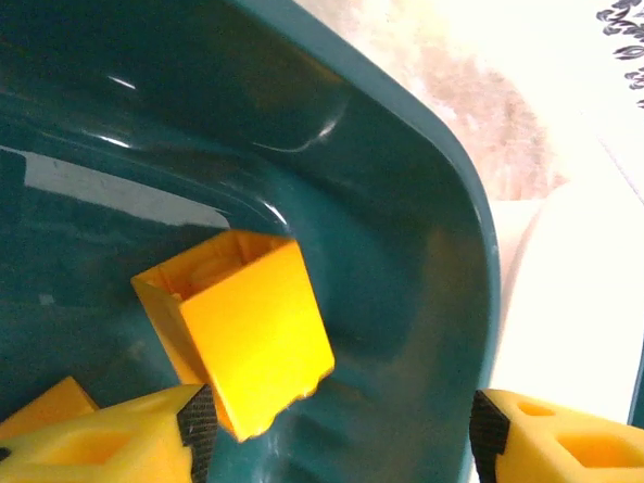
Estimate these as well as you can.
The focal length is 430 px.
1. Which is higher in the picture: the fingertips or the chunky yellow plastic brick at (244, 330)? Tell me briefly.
The chunky yellow plastic brick at (244, 330) is higher in the picture.
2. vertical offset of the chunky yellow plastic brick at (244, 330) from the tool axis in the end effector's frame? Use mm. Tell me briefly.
Around 13 mm up, I think.
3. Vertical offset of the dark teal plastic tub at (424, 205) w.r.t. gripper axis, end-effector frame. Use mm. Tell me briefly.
37 mm up.
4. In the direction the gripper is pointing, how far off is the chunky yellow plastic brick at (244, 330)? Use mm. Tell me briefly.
Something like 10 mm.
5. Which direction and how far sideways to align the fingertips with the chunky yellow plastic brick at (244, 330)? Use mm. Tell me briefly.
Estimate: 23 mm to the left.
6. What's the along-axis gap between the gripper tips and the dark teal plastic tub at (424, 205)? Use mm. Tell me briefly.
The dark teal plastic tub at (424, 205): 28 mm.
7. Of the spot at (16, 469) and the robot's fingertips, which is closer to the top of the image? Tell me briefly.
The robot's fingertips are nearer the top of the image than the spot at (16, 469).
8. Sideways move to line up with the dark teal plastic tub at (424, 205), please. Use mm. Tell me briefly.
I'd say 19 mm to the right.
